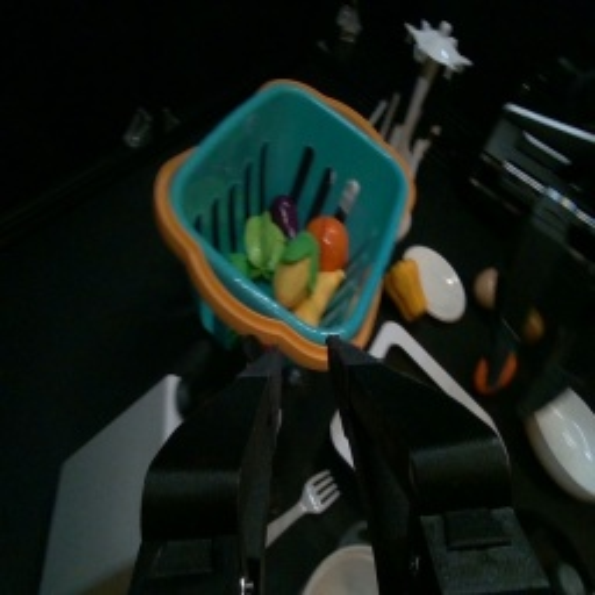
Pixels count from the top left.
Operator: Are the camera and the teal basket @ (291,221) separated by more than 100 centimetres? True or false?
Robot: False.
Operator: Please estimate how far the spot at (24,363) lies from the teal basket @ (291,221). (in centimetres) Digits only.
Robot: 34.5
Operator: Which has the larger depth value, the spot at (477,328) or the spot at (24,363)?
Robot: spot at (477,328)
